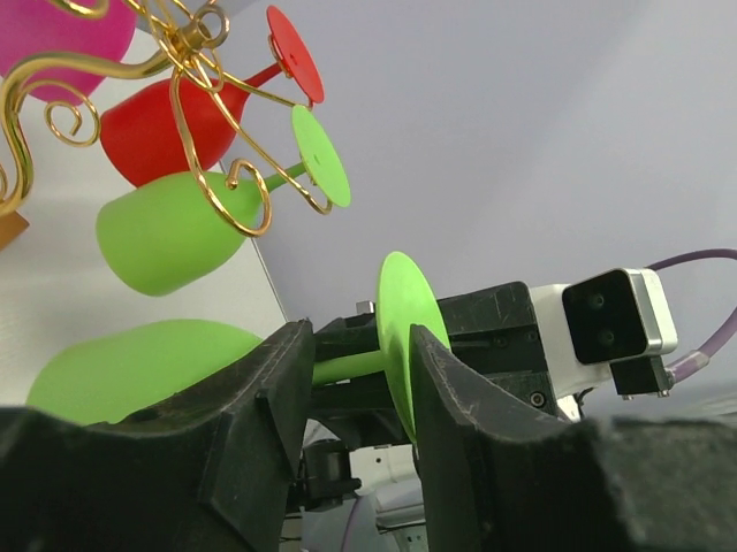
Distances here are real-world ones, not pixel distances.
Straight-line distance, the point at column 647, row 153 to the point at column 418, row 435: 32.6 inches.
From the lens, the point at column 418, row 435 is about 4.4 inches away.
The camera sees the point at column 518, row 184 at a depth of 31.6 inches.
Measured from the camera, the point at column 215, row 314 is 26.8 inches away.
